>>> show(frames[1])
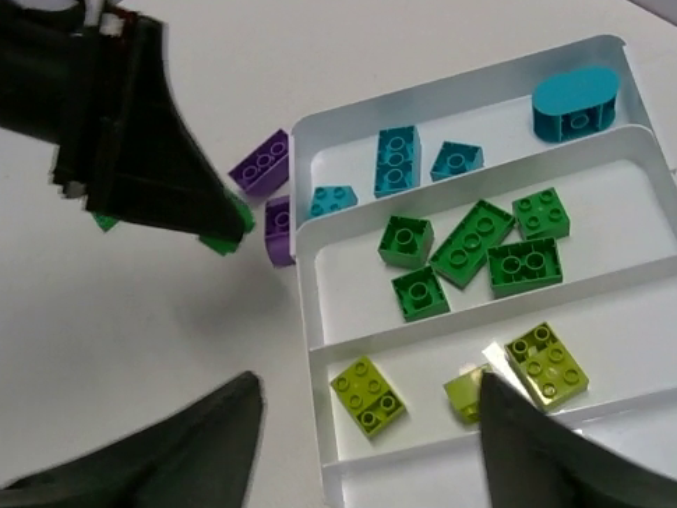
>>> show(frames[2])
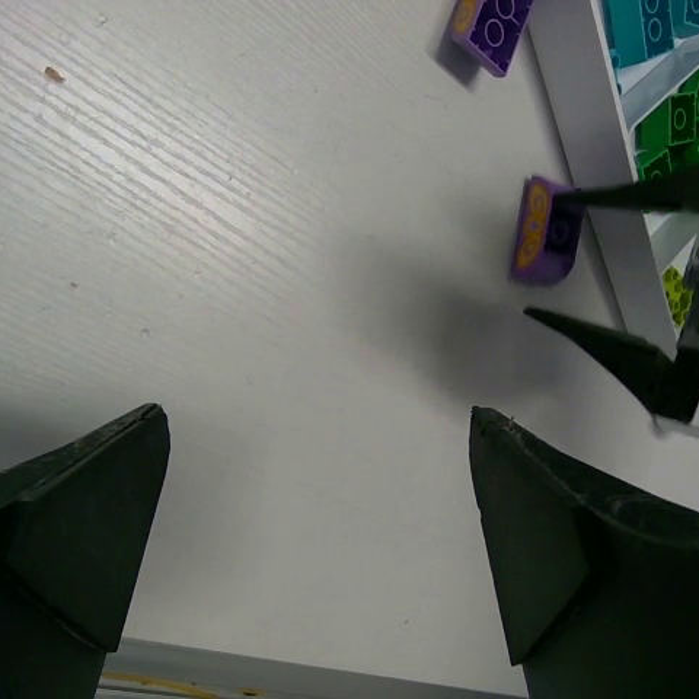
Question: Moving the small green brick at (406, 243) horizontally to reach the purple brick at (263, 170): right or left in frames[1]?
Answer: left

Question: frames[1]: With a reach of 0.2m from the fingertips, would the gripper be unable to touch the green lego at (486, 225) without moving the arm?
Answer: yes

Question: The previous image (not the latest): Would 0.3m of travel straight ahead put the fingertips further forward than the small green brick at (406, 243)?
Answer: yes

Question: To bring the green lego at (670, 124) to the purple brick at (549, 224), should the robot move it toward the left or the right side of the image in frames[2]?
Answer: left

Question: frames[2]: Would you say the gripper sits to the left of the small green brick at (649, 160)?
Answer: yes

